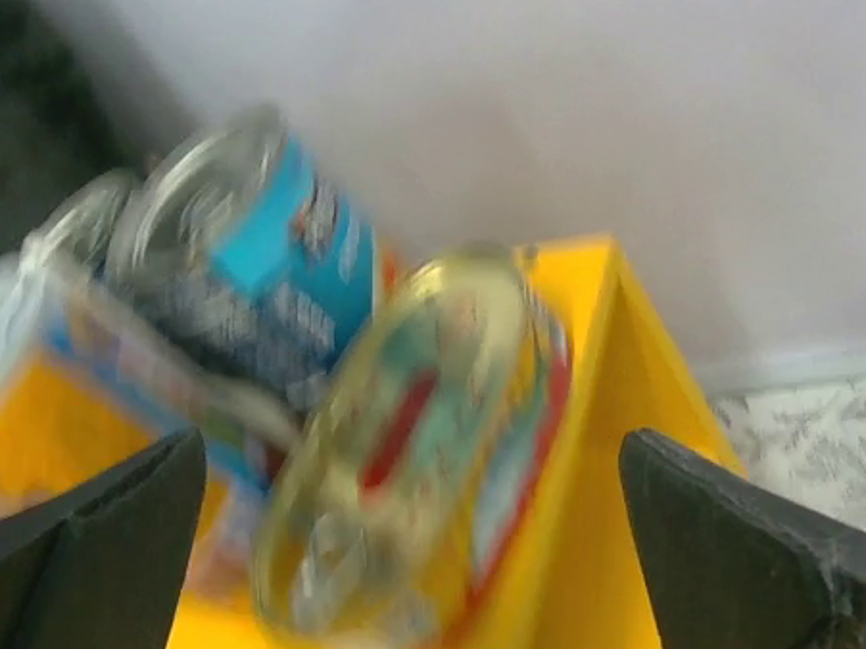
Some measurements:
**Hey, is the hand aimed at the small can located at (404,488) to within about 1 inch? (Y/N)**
N

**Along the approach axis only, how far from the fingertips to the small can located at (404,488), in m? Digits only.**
0.033

